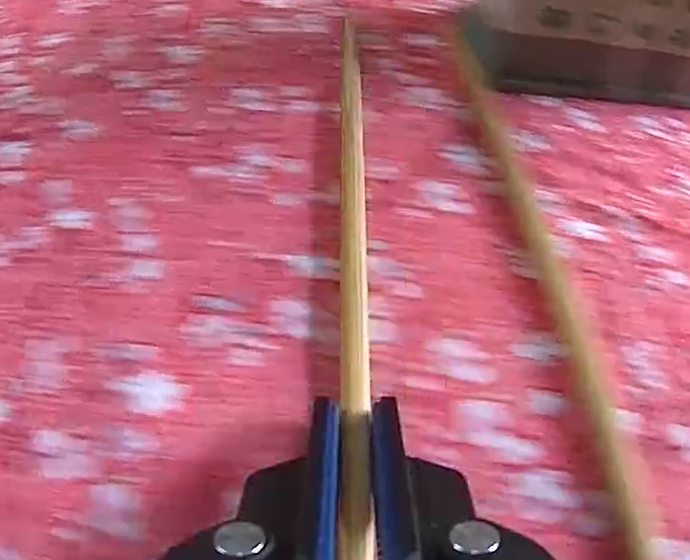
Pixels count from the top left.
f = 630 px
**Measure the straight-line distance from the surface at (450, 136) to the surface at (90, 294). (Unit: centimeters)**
approx. 11.5 cm

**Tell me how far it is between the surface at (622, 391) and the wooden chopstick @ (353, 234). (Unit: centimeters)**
approx. 7.7 cm

